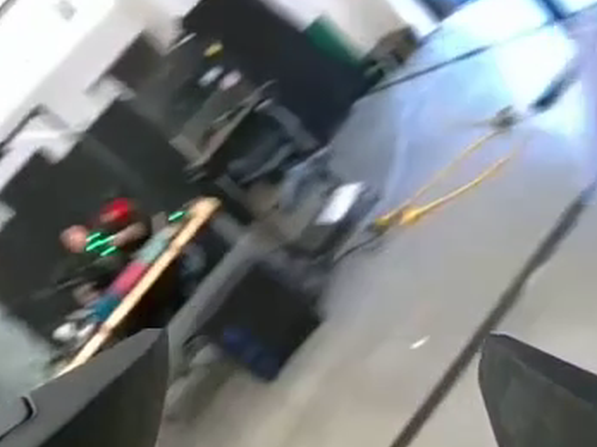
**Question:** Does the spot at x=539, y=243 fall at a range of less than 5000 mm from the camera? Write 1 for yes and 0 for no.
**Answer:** 1

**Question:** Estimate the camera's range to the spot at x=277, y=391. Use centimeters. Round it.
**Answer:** approximately 269 cm

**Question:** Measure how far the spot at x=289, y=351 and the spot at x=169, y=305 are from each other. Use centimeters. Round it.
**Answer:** approximately 67 cm

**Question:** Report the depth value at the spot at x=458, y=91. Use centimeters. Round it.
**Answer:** approximately 356 cm

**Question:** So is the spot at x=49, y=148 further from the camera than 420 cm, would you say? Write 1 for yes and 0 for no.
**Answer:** 0

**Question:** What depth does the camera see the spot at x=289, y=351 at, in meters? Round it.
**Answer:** approximately 2.83 m

